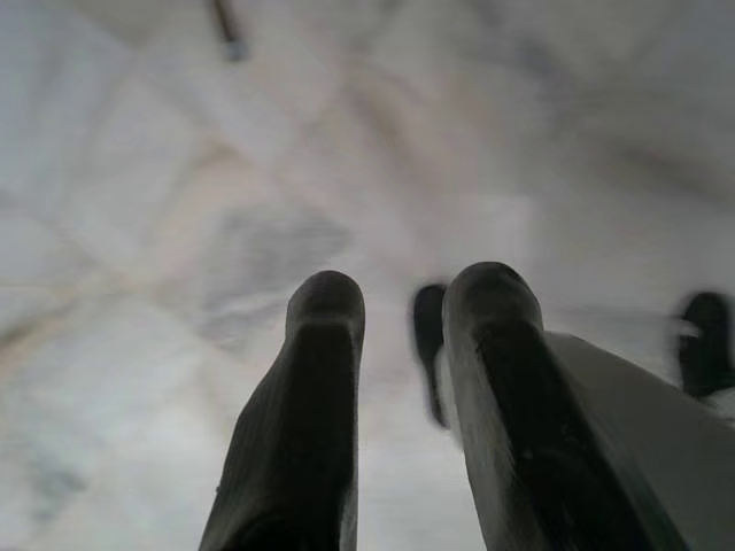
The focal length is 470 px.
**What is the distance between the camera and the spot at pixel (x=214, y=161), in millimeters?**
608 millimeters.

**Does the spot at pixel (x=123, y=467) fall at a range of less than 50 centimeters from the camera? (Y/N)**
N.

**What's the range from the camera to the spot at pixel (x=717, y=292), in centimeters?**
57.8 centimeters.

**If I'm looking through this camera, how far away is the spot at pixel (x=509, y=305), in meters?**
0.081 meters.

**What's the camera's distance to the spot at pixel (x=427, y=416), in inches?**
24.0 inches.

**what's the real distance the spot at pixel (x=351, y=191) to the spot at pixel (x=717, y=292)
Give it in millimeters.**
456 millimeters.

